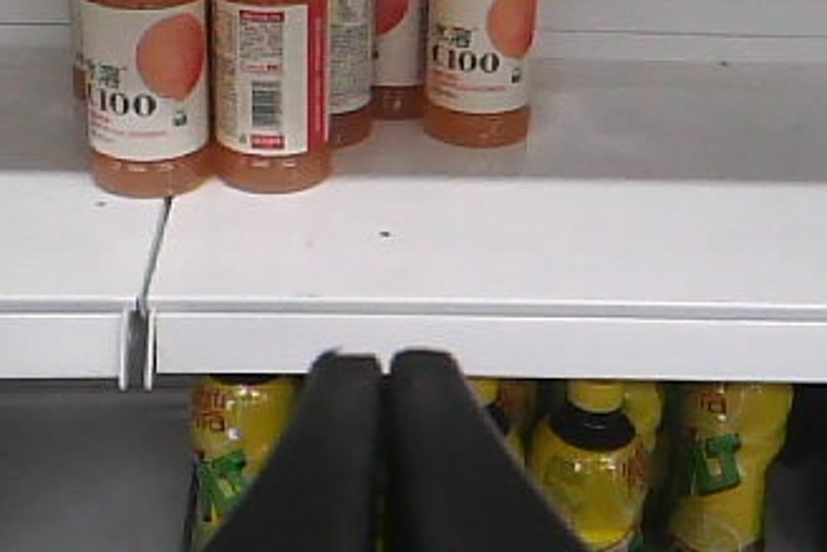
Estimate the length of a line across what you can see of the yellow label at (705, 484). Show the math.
Actual size ≈ 5.7 cm
Endpoints: (673, 482), (766, 490)
Size in the image = sqrt((766 - 673)^2 + (490 - 482)^2) = 93 px
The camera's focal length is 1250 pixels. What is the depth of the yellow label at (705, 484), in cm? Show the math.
Distance = focal length * actual size / size in the image = 1250 * 5.7 / 93 = 76.6 cm
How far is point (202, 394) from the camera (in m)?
0.729
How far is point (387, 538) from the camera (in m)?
0.100
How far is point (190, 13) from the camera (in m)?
0.626
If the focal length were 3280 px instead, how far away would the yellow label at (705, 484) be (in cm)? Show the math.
Distance = focal length * actual size / size in the image = 3280 * 5.7 / 93 = 201.0 cm
